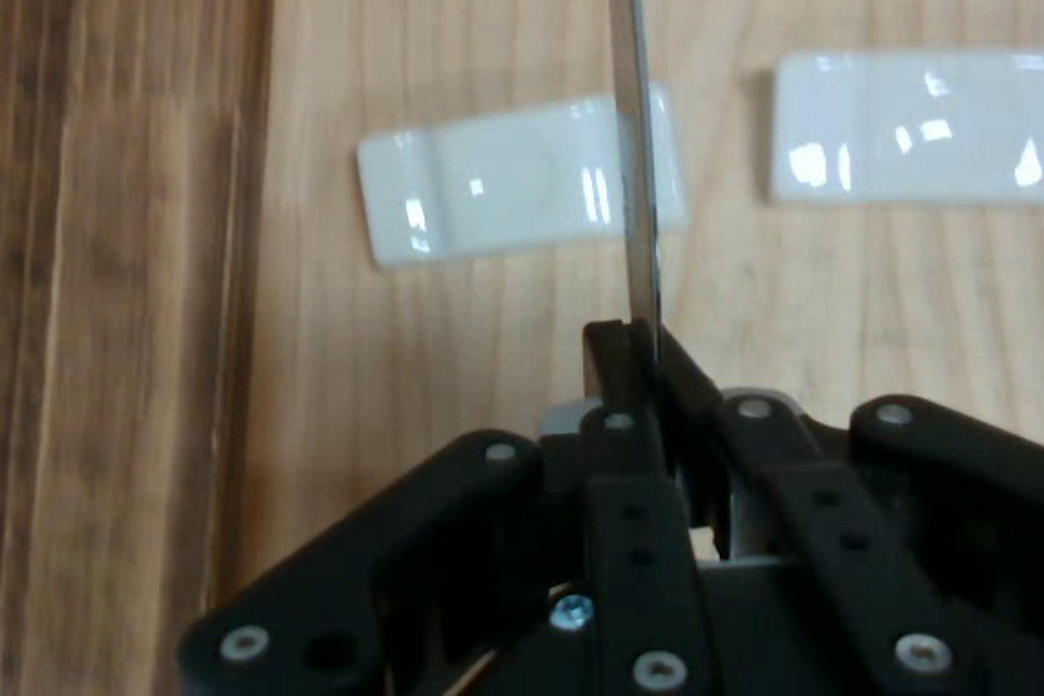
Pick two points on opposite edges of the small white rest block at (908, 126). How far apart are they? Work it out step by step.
Real span ~ 4.3 cm
Opposite edges: (908, 51), (908, 199)
Span in pixels = 199 - 51 = 148 px
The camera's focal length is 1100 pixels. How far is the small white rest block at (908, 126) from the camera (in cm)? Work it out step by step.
Depth = focal length * real span / span in pixels = 1100 * 4.3 / 148 = 32.0 cm
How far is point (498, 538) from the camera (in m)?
0.14
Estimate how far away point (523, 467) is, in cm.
13.8
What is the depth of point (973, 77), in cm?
32.1
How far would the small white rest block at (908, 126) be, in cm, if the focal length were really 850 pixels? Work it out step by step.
Depth = focal length * real span / span in pixels = 850 * 4.3 / 148 = 24.7 cm
